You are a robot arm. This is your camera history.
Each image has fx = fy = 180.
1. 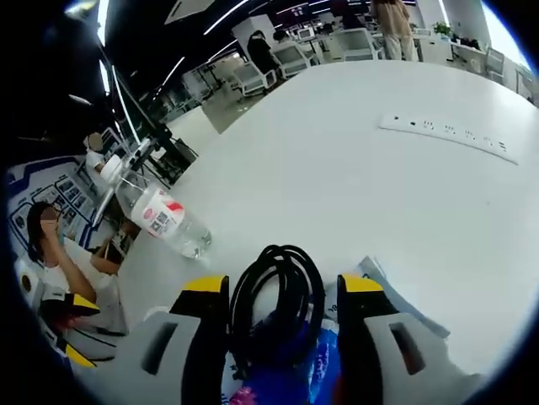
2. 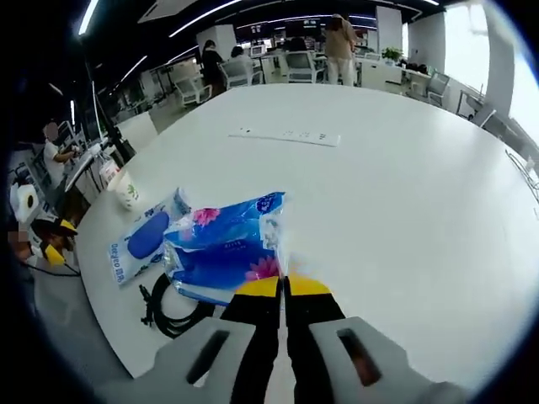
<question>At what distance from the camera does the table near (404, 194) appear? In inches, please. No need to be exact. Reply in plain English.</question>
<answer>Its depth is about 10 inches.</answer>
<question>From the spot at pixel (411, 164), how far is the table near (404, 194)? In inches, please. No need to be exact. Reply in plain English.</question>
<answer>They're about 4 inches apart.</answer>
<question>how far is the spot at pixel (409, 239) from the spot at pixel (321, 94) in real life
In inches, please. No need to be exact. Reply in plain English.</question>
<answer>roughly 25 inches</answer>
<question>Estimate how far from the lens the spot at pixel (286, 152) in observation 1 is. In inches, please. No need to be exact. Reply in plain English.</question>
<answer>Looks like 12 inches.</answer>
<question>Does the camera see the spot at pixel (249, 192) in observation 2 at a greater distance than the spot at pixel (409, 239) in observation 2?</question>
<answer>Yes.</answer>
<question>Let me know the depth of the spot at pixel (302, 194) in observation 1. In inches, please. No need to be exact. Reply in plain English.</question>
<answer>9 inches.</answer>
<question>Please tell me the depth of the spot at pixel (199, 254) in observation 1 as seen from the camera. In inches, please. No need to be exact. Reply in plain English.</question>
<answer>The depth is 9 inches.</answer>
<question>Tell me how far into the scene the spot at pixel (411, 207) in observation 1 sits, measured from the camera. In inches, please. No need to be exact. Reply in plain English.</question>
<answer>Maybe 6 inches.</answer>
